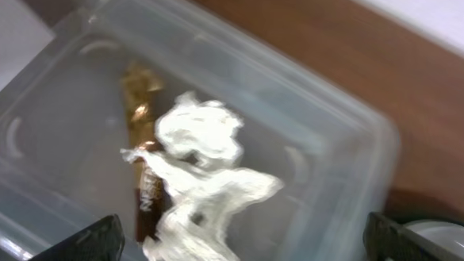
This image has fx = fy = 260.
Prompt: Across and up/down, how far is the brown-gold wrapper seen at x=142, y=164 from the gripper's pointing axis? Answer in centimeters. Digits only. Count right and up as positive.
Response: (-8.9, -4.6)

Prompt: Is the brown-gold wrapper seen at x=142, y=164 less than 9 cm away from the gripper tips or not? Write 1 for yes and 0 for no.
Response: 0

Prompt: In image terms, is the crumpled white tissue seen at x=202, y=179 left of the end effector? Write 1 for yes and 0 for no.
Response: 1

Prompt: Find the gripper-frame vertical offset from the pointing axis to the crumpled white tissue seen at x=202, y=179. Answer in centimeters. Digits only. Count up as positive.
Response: -6.2

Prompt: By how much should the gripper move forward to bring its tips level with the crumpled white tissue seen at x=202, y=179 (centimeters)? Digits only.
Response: 11.7

